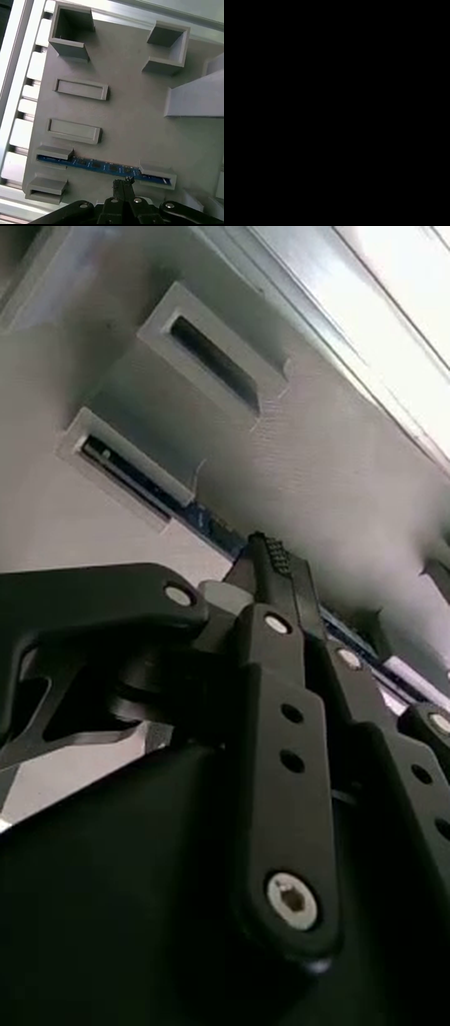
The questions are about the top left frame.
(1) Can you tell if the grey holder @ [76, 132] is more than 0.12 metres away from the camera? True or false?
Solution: True
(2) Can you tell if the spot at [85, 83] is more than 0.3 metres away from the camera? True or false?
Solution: False
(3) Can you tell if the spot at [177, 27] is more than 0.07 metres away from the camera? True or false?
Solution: True
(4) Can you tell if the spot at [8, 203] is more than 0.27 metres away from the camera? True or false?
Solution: False
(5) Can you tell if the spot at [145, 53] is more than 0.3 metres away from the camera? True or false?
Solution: False
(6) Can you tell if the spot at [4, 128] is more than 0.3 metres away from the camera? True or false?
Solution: False
